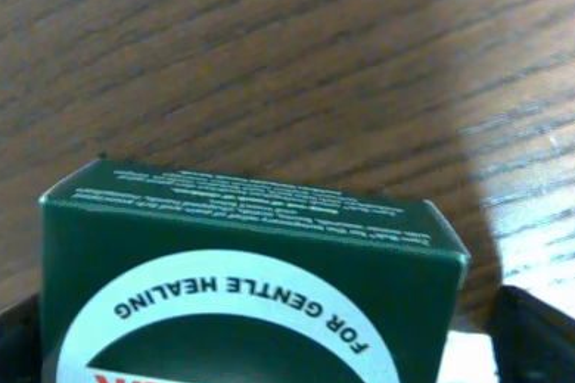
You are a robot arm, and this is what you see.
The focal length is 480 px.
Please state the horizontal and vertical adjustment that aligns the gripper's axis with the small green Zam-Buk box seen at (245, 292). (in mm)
To point right at the small green Zam-Buk box, I need to shift 3mm left and 22mm up.

